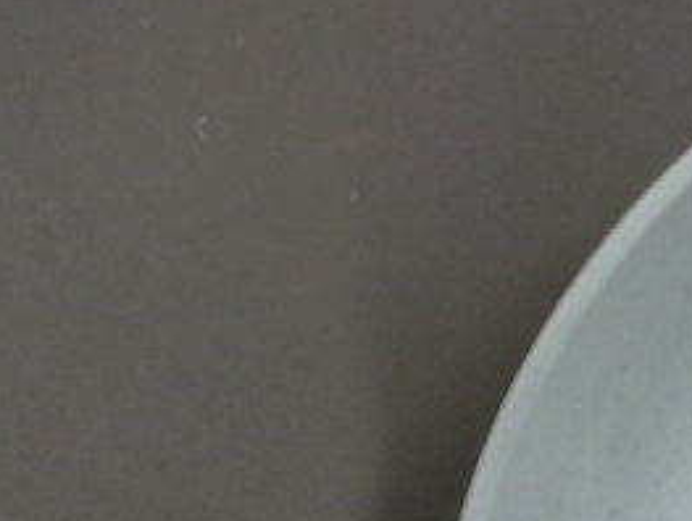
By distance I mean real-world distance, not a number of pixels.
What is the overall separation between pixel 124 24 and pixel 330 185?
38mm

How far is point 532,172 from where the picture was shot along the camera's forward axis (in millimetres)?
173

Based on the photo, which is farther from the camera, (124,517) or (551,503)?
(124,517)

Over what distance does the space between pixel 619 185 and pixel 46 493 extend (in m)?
0.092

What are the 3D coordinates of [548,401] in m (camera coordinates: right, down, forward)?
(0.025, 0.017, 0.152)

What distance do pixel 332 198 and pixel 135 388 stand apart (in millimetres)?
39

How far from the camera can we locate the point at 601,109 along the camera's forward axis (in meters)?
0.172

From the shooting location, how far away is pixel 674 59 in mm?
172

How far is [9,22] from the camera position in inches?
7.03

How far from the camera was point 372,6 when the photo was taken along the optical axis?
0.573ft

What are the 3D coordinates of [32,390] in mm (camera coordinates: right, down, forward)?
(-44, 18, 179)

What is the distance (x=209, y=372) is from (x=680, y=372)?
6.5 centimetres

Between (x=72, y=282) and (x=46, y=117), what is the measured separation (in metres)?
0.024

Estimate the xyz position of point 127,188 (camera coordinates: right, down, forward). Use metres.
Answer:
(-0.031, -0.011, 0.178)

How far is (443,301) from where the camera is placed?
174mm

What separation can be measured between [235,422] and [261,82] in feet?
0.159

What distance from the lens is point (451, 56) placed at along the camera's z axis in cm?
17.4

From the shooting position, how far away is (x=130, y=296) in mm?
178

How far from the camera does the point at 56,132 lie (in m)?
0.178

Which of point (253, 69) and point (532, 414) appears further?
point (253, 69)

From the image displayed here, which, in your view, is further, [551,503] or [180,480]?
[180,480]
